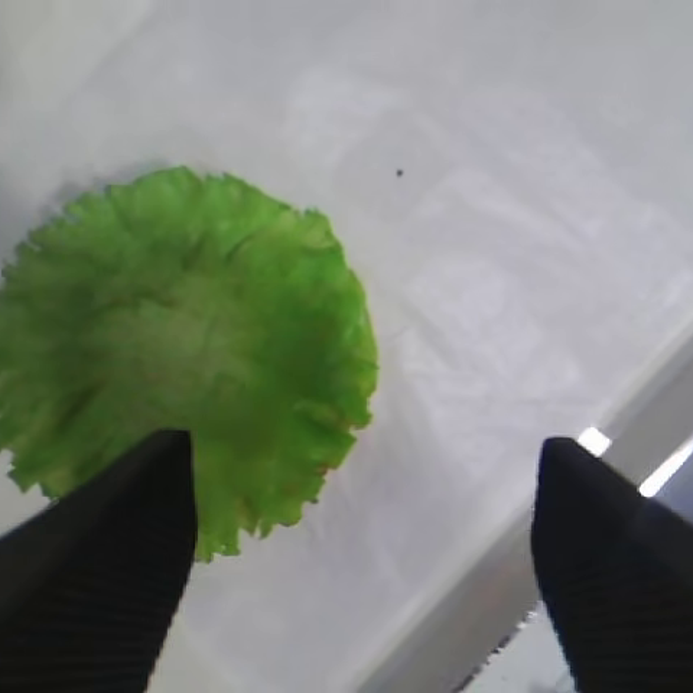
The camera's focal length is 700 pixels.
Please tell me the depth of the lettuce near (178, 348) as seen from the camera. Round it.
0.21 meters

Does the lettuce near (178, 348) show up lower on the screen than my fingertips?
No

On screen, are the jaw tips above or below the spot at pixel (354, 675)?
Above

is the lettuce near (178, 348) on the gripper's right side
No

